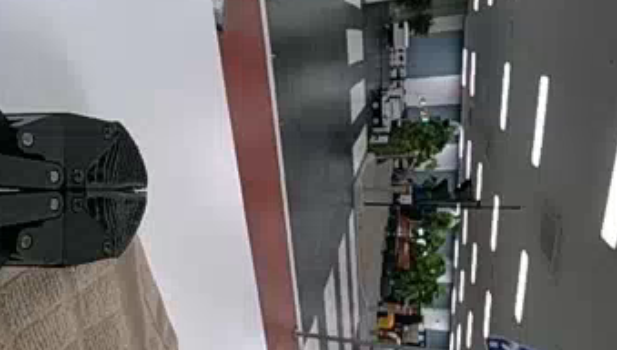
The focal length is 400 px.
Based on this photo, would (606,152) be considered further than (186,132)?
Yes

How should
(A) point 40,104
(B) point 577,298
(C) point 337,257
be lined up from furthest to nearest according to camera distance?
(C) point 337,257 → (B) point 577,298 → (A) point 40,104

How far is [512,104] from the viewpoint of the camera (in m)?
7.53

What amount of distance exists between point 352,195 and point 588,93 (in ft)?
11.07

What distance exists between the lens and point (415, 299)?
35.025ft

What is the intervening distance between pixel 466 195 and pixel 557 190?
1.56 meters

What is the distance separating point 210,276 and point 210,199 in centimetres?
7.5

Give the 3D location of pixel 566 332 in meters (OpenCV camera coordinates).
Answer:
(2.949, 1.809, 4.642)

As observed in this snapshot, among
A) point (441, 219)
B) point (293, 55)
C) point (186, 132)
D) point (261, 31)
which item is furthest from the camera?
point (441, 219)

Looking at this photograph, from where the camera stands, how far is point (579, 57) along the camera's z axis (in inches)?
179.82

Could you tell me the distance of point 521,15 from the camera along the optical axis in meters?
7.04

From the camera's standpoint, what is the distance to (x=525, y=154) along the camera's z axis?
6608mm

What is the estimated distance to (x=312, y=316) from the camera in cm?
419.8

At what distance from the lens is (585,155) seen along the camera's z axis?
434.2 centimetres

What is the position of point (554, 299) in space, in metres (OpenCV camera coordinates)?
(3.082, 1.577, 5.113)

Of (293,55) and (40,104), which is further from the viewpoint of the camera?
(293,55)

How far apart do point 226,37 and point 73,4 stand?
2.27m

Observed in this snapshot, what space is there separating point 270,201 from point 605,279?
10.632 ft

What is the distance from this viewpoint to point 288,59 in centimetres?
349.3

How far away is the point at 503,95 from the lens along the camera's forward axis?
7991 millimetres

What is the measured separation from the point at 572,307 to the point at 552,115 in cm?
240.1

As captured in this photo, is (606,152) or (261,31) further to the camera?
(606,152)

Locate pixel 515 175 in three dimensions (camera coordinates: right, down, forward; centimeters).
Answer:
(355.9, 2.4, 705.4)
